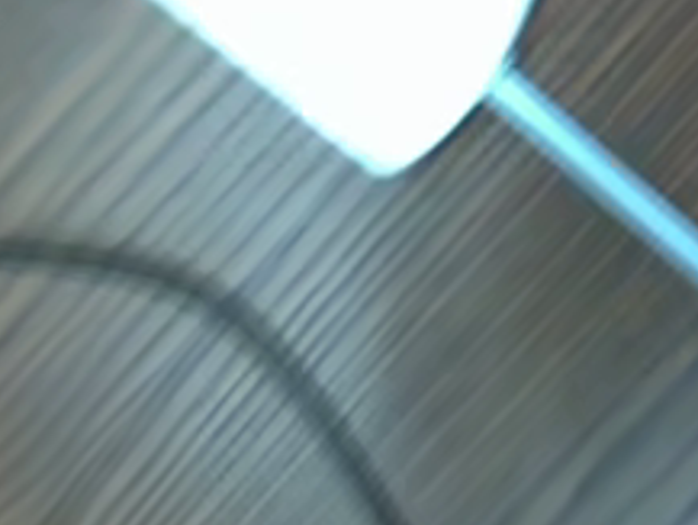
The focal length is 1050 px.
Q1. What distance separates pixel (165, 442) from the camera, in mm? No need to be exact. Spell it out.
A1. Two hundred eighty-six millimetres.

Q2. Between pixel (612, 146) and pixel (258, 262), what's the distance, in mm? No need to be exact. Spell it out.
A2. Ninety-four millimetres.

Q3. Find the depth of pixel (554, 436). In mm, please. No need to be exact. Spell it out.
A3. Two hundred eighty-one millimetres.

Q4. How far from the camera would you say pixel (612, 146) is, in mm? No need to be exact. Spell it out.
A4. Two hundred seventy-five millimetres.

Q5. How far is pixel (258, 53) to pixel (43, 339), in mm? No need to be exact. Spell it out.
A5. One hundred one millimetres.

